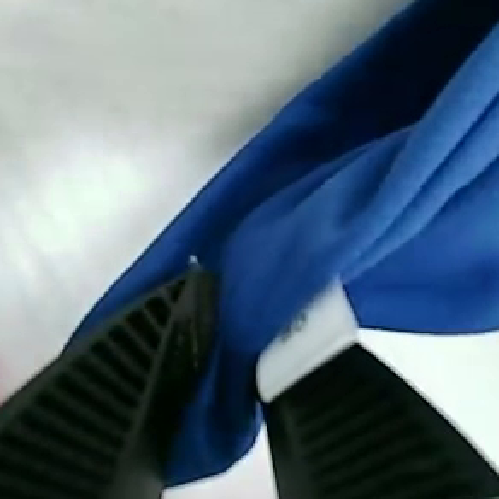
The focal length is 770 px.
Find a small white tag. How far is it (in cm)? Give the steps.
Pixel: (325, 328)
Edges: (259, 396), (349, 307)
Size in the image = √((349 - 259)² + (396 - 307)²) = 127 px
Actual size ≈ 1.8 cm
Distance = focal length · actual size / size in the image = 770 · 1.8 / 127 = 10.9 cm
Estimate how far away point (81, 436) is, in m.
0.09
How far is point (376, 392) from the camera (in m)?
0.10
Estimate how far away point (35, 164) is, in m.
0.17
